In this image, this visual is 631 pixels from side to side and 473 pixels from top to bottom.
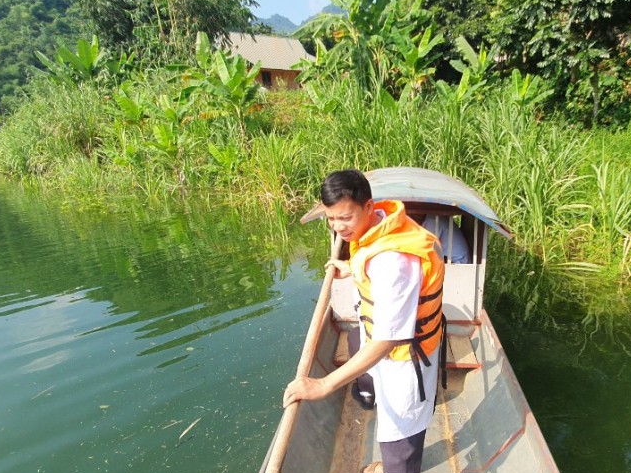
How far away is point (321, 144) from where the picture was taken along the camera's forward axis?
9139 mm

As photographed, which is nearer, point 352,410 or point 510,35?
point 352,410

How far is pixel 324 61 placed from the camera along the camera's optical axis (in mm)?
11007

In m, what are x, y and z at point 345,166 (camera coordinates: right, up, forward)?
(0.57, 1.19, 8.77)

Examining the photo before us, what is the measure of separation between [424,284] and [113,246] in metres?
7.49

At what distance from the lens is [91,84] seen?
1509 cm

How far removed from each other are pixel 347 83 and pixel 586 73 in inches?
188

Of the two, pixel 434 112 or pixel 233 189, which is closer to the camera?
pixel 434 112

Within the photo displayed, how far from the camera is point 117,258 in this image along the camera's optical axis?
7853 millimetres

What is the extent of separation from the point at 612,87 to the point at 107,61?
13129 millimetres

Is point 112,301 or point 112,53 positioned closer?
point 112,301

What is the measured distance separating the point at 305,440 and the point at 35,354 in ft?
10.9

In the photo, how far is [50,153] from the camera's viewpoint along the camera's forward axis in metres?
15.0

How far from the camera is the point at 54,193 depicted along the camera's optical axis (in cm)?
1406

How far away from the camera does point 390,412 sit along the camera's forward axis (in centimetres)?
200

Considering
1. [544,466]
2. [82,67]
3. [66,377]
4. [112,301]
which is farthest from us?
[82,67]

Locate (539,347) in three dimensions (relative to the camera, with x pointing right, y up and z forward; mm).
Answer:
(2067, -1020, 4339)

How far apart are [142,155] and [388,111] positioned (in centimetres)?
650

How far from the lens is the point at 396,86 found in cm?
1083

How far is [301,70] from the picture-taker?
39.1 ft

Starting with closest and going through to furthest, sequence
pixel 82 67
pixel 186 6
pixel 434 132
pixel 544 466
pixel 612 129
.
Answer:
pixel 544 466, pixel 434 132, pixel 612 129, pixel 82 67, pixel 186 6

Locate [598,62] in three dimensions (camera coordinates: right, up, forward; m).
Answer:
(5.65, 3.49, 9.47)

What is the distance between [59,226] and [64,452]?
295 inches
